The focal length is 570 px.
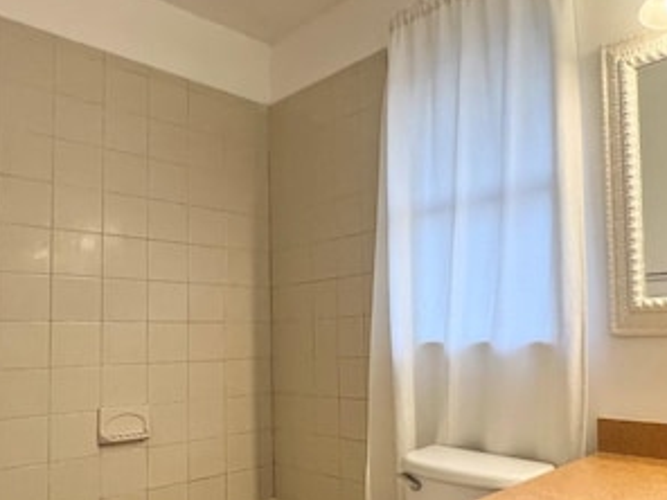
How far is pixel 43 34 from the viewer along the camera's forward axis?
2251mm

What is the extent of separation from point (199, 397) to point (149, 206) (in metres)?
0.75

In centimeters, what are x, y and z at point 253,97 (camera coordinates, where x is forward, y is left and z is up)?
(270, 30, 64)

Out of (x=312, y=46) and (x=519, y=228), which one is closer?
(x=519, y=228)

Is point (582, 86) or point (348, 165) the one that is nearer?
point (582, 86)

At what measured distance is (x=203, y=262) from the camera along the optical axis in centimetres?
246

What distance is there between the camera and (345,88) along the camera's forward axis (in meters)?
2.34

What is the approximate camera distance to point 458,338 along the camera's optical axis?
1.67 m

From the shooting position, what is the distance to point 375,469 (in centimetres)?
183

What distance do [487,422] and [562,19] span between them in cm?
112

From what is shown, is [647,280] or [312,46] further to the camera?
[312,46]

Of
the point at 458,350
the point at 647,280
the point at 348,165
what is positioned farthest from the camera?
the point at 348,165

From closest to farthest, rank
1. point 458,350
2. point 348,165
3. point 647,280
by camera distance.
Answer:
point 647,280
point 458,350
point 348,165

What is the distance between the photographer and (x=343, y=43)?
2.37m

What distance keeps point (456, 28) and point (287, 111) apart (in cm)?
100

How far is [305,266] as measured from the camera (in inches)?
95.9

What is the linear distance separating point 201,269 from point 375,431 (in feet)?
3.34

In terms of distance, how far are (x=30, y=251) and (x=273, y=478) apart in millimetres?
1258

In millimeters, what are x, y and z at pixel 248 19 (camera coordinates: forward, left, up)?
(2573, 300, 918)

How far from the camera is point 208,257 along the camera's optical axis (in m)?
2.47

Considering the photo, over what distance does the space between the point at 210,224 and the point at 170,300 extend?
36 centimetres

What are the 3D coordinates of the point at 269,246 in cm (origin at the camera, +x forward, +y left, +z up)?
(264, 25, 0)

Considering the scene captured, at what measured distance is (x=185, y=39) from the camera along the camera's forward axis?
2.54 meters
